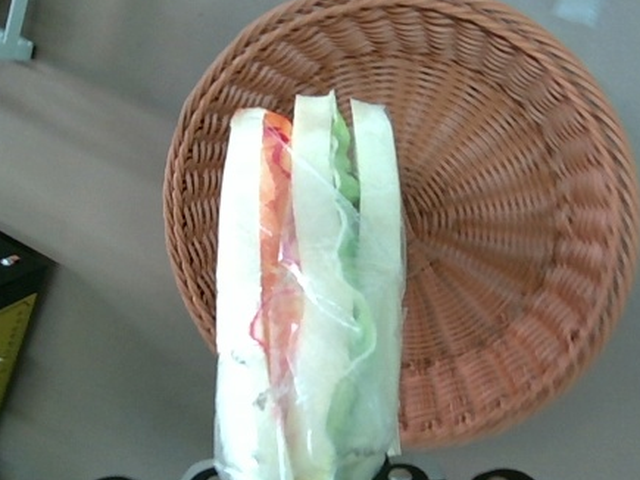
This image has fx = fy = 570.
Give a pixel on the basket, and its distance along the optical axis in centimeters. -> (500, 198), 36.7cm
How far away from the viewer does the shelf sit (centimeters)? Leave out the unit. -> Shelf not visible
